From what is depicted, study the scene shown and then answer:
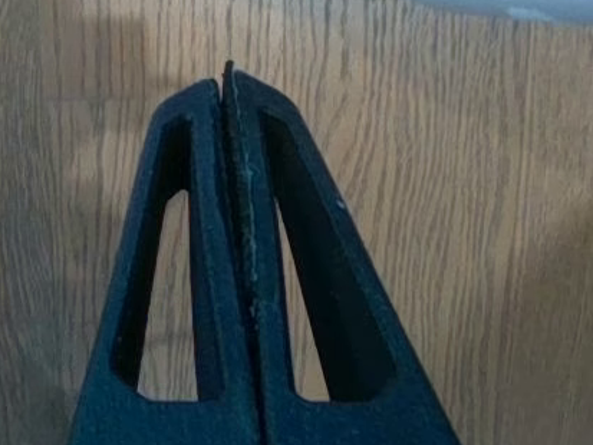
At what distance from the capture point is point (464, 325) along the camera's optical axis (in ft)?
1.78

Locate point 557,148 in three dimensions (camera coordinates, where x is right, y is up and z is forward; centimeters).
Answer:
(13.7, 4.1, 52.1)

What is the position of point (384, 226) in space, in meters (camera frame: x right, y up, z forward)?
(0.043, -0.001, 0.516)

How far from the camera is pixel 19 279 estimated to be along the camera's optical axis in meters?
0.49

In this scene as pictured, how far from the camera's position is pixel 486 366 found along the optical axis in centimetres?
55.4

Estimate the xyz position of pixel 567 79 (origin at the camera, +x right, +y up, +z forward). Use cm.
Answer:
(14.0, 7.7, 51.1)

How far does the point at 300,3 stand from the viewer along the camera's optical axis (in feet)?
1.54

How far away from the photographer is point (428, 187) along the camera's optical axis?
0.51 metres

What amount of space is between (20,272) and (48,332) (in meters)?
0.04

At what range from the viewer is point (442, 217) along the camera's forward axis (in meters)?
0.52

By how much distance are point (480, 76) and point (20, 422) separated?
1.057 ft

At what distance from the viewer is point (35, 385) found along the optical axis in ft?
1.69

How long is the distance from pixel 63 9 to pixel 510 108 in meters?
0.24

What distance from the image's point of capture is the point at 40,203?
1.577 ft

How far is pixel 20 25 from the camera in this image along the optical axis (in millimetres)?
449
